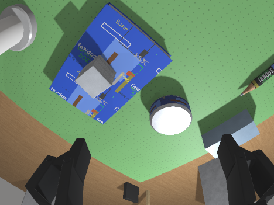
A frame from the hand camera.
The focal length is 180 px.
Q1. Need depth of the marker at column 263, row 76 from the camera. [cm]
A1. 28.0 centimetres

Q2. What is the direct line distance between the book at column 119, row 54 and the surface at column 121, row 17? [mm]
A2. 61 millimetres

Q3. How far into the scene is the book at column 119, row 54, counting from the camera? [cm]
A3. 27.3 centimetres

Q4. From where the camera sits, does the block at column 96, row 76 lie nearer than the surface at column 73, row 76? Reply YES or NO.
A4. YES

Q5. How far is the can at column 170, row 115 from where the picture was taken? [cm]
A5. 32.7 centimetres

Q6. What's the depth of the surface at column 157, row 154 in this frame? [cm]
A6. 46.4 centimetres

